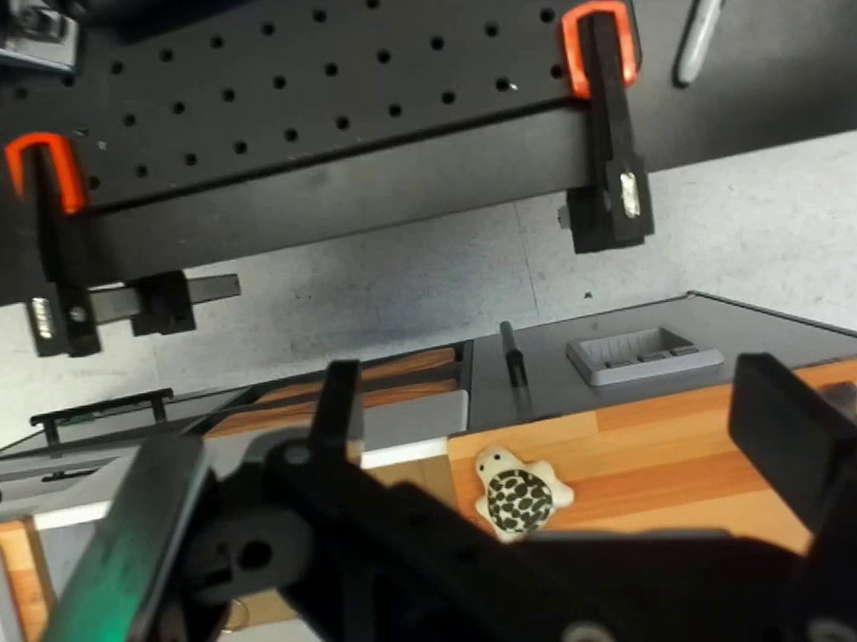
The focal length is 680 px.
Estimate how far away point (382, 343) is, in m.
1.115
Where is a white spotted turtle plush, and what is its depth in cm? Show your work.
Position in the image: (524, 490)
Endpoints: (481, 514), (546, 462)
Apparent size = √((546 − 481)² + (514 − 462)²) = 83 px
Physical size ≈ 5.8 cm
Distance = focal length × physical size / apparent size = 680 × 5.8 / 83 = 47.5 cm
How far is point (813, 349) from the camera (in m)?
0.545
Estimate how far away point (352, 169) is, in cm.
34.4
